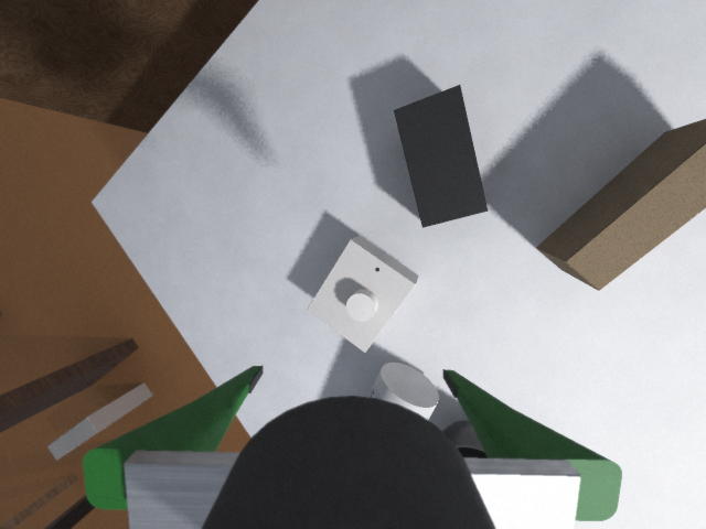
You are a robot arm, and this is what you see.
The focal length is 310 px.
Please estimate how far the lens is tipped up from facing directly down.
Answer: 19°
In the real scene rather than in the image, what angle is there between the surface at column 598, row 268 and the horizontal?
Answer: 0°
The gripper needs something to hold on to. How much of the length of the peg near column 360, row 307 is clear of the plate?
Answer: 1.7 cm
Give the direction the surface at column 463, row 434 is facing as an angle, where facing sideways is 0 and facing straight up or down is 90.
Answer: 6°
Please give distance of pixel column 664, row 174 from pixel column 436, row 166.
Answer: 14.9 cm
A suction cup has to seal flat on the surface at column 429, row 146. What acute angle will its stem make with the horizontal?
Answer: 90°
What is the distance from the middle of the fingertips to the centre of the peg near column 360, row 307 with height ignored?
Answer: 3.4 cm
